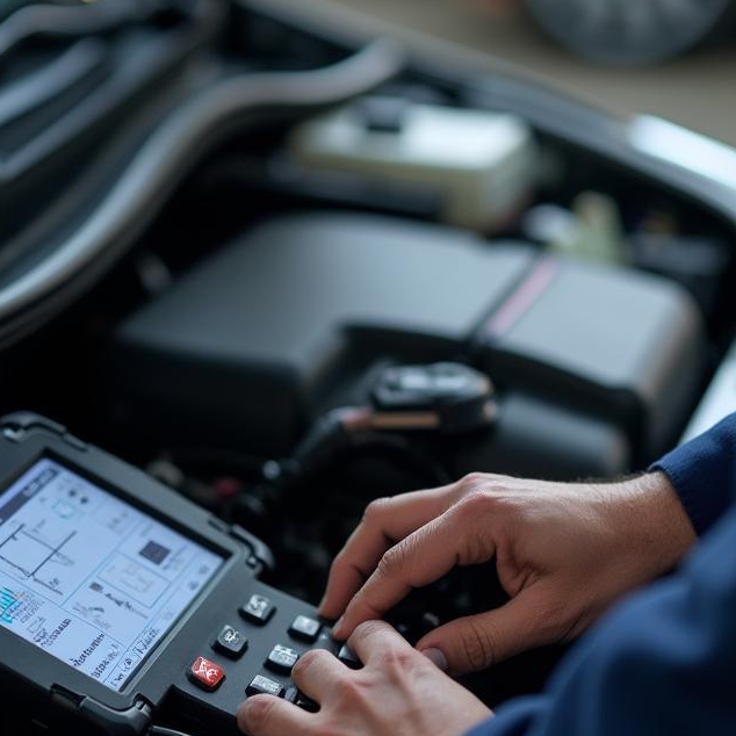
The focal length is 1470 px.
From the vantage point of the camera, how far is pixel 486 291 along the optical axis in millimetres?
1375

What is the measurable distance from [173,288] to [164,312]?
0.06 metres

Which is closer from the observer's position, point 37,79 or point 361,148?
point 37,79

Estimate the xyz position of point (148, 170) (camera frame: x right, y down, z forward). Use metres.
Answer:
(-0.20, -0.18, 1.34)

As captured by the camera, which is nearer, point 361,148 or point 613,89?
point 361,148

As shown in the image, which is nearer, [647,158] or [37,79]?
[37,79]

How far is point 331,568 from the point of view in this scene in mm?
1064

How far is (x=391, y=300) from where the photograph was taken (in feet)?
4.40

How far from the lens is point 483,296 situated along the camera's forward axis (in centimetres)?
136

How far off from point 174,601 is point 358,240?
56cm

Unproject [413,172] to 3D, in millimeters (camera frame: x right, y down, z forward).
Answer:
(52, -223, 1693)

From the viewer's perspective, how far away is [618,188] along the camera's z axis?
5.99 ft

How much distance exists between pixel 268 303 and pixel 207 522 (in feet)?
1.01

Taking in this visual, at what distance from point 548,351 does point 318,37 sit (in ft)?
2.48

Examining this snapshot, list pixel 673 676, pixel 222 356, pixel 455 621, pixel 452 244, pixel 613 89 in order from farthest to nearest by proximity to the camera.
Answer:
pixel 613 89, pixel 452 244, pixel 222 356, pixel 455 621, pixel 673 676

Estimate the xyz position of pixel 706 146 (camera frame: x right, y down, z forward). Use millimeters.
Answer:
(417, -272, 1841)

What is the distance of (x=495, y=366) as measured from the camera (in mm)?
1272

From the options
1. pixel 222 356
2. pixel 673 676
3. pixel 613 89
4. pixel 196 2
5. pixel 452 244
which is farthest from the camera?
pixel 613 89

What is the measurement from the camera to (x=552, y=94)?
6.39 feet

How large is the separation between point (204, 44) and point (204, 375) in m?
0.61

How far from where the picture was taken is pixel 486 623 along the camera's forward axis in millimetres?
947

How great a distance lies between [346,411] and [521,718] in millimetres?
475

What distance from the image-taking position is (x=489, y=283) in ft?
4.56
